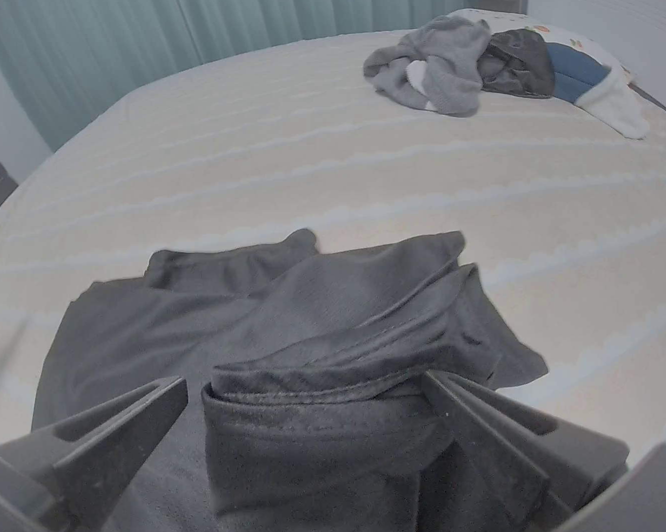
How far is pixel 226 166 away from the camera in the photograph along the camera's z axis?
0.890 feet

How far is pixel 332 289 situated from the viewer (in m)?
0.143

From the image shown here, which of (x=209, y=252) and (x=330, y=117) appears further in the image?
(x=330, y=117)

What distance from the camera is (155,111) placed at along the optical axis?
1.645ft

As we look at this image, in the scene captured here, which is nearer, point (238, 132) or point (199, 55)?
point (238, 132)

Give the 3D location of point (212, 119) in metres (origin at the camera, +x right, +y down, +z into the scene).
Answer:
(-0.203, -0.254, 0.377)

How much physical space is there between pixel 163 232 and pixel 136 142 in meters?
0.345

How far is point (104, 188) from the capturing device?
295 mm

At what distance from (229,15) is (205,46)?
0.737 ft

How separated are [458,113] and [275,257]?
0.315 metres

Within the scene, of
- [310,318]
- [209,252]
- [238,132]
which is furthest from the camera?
[238,132]

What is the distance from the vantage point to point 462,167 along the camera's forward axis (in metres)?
0.231

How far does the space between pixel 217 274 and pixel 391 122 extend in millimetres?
270

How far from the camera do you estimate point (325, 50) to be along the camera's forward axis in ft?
2.110

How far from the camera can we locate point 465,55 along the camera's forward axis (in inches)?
10.59

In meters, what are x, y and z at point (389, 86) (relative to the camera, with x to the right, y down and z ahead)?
(0.088, -0.257, 0.326)

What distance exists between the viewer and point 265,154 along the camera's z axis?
277mm

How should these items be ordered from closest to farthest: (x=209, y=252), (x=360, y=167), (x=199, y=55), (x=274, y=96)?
(x=209, y=252) → (x=360, y=167) → (x=274, y=96) → (x=199, y=55)

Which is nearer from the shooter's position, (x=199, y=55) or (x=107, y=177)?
(x=107, y=177)

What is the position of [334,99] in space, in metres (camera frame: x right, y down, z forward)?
(0.008, -0.255, 0.356)

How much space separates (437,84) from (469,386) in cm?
35.3

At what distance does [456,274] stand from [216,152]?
31.0 centimetres

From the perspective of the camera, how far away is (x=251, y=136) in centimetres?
31.1
